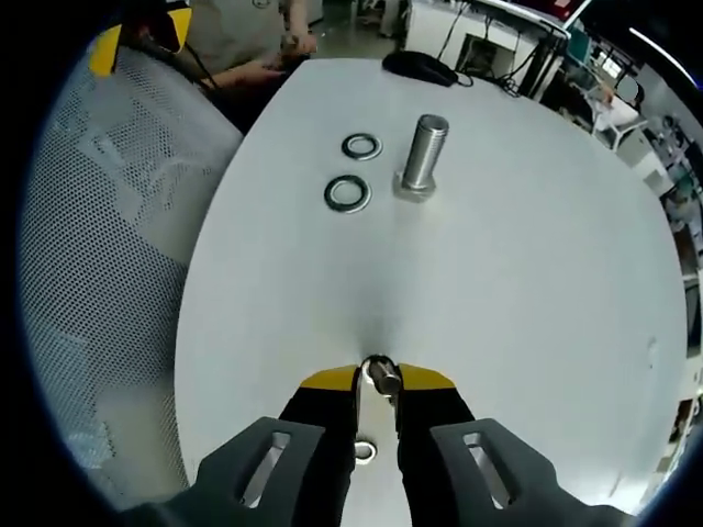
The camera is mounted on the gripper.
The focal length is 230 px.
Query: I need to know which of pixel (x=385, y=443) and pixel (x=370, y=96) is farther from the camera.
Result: Pixel (x=370, y=96)
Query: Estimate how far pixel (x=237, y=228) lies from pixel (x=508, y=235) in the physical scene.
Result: Approx. 21.8 cm
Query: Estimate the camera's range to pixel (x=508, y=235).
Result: Approx. 16.8 cm
